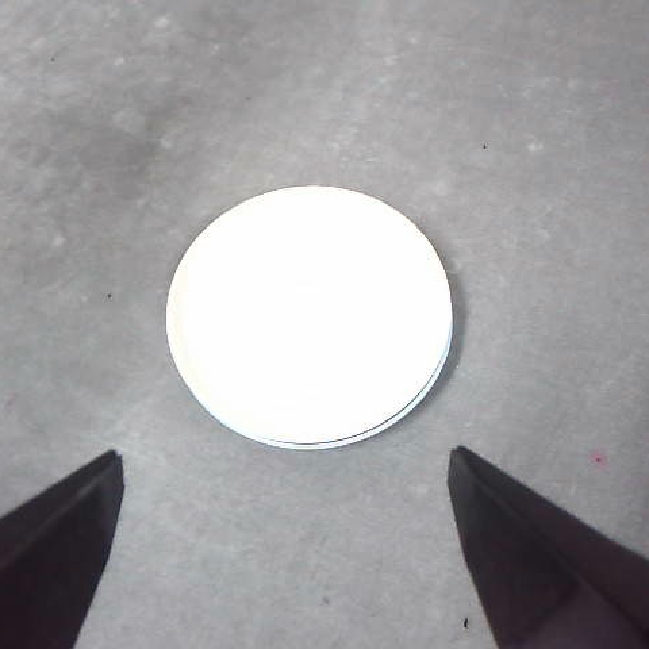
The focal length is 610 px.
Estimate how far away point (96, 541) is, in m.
0.108
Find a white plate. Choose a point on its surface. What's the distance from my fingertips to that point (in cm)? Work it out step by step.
Where the fingertips would meet: at (290, 469), depth ~ 12.3 cm
White plate: at (310, 314), depth ~ 46.0 cm
Forward = object depth - fingertip depth = 46.0 - 12.3 = 33.7 cm
Right of the fingertips ~ 1.8 cm
Down from the fingertips ~ -3.6 cm
Distance = sqrt(forward**2 + right**2 + down**2) = sqrt(33.7**2 + 1.8**2 + (-3.6)**2) = 33.9 cm
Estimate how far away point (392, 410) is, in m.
0.409
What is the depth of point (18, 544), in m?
0.085
